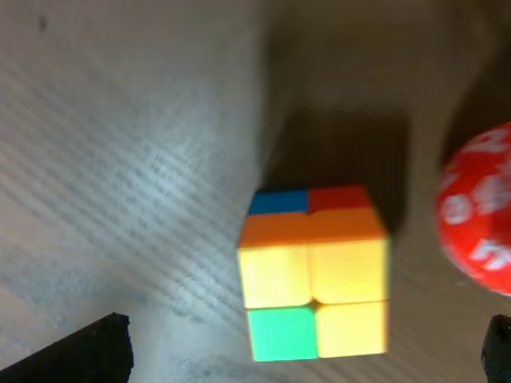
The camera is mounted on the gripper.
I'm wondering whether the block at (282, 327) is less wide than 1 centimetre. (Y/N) N
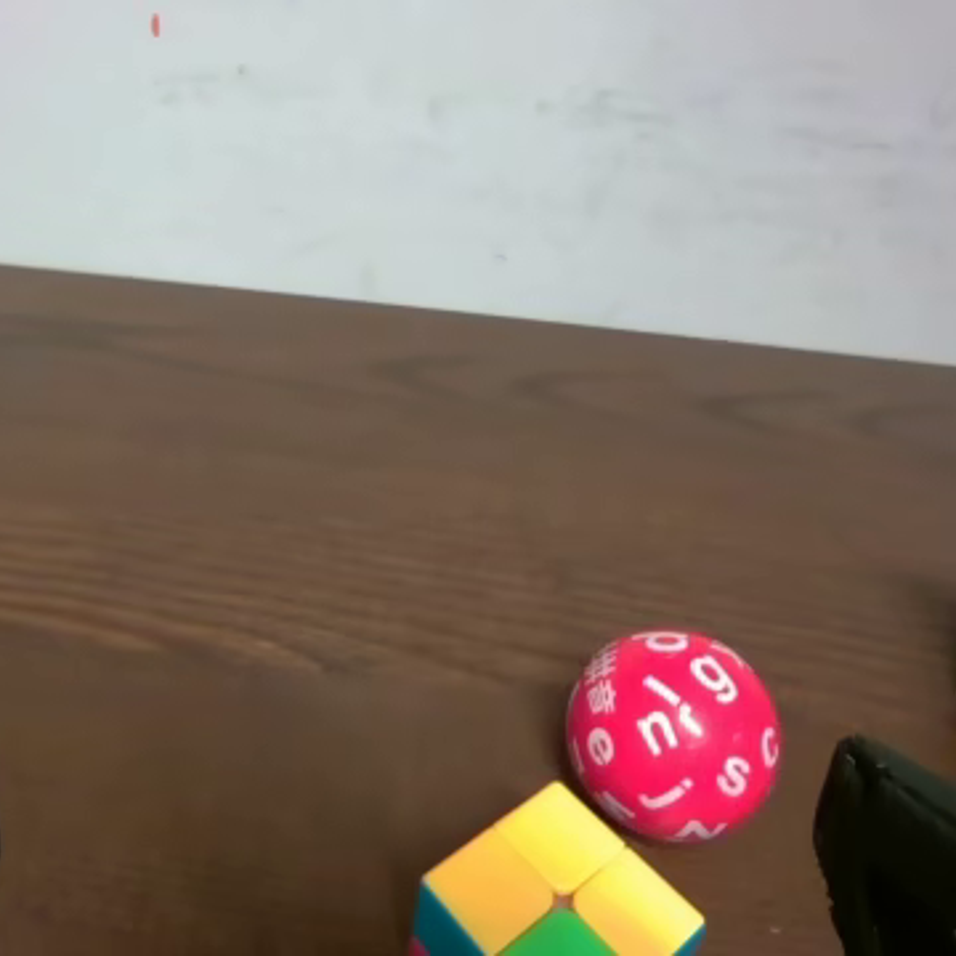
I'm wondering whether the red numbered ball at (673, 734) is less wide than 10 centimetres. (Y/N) Y
